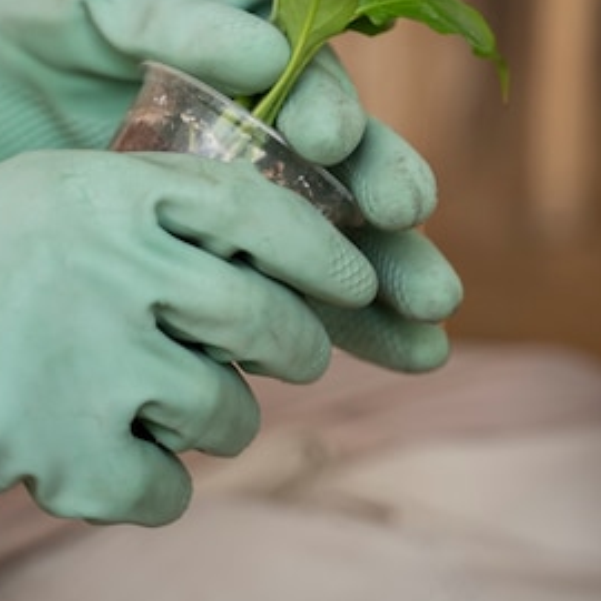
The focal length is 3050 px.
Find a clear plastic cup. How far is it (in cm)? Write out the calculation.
Location: (223, 139)
Opposite edges: (139, 96), (355, 201)
Size in pixels = sqrt((355 - 139)^2 + (201 - 96)^2) = 240 px
Physical size ≈ 7.1 cm
Distance = focal length * physical size / size in pixels = 3050 * 7.1 / 240 = 90.2 cm
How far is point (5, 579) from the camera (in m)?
1.08
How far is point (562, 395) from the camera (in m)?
1.21
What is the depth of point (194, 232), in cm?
88.6
